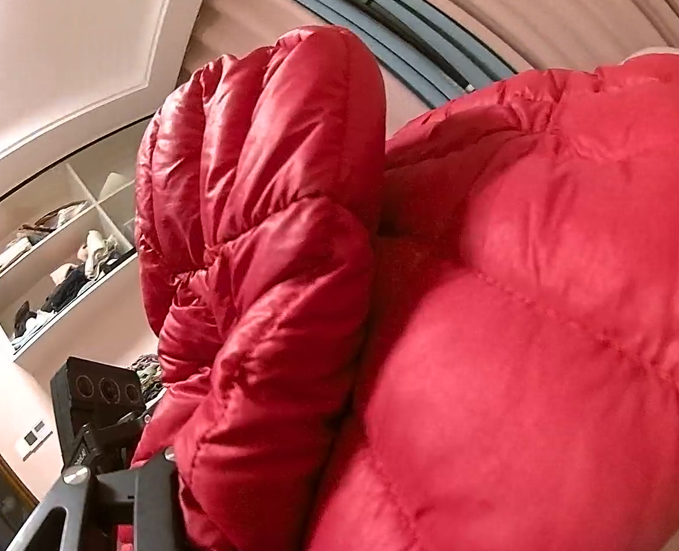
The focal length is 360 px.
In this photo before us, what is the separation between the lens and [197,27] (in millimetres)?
1594

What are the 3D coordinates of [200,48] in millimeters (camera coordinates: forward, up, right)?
(1661, 1324, -789)

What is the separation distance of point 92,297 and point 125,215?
0.515 m

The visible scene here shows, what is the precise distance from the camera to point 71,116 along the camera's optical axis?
4.652ft

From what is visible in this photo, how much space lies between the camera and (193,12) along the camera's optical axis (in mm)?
1522

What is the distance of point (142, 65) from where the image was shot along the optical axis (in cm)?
160.9

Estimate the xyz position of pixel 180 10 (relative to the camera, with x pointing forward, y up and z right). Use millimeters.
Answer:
(1439, 1485, -862)

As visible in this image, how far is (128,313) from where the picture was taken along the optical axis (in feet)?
5.152

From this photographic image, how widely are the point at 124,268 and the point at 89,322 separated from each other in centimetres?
34.0

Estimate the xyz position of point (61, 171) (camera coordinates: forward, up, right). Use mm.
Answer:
(1578, 638, -1622)

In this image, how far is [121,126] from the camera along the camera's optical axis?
1838 mm

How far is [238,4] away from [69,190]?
54.15 inches

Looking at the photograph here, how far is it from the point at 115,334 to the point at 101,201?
27.70 inches

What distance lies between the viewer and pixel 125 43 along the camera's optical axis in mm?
1370

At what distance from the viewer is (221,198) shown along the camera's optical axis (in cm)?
9.9

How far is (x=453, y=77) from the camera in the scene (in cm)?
127.2

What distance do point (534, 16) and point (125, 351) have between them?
7.706 feet

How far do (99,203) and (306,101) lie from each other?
1963 mm
